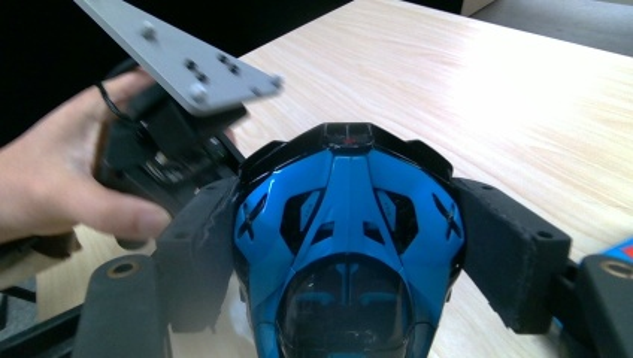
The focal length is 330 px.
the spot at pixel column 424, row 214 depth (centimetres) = 8
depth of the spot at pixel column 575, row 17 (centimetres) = 156
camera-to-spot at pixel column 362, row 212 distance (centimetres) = 7
